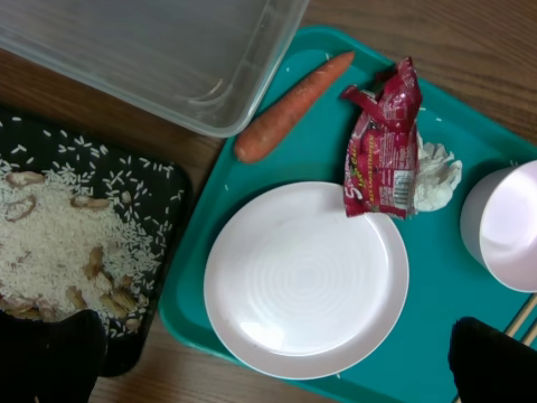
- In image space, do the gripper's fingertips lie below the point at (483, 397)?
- no
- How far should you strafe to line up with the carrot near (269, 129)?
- left 7 mm
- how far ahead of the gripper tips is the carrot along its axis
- 217 mm
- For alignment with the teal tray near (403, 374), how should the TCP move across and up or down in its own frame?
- right 132 mm; down 257 mm
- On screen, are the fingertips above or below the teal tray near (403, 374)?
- above
